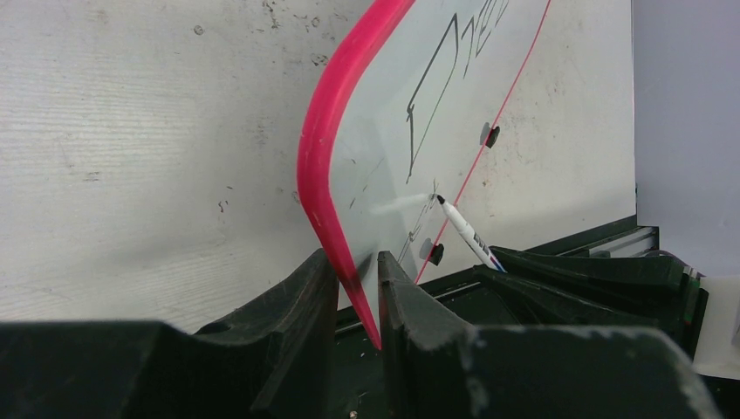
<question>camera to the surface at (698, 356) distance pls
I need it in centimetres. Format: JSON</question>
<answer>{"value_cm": 20.9}</answer>
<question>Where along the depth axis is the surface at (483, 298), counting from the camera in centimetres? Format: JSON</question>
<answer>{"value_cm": 46.2}</answer>
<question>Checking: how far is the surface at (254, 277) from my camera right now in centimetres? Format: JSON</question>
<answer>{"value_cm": 30.5}</answer>
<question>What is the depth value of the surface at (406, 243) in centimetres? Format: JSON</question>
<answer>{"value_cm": 21.4}</answer>
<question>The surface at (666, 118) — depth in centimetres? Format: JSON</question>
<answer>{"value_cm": 70.9}</answer>
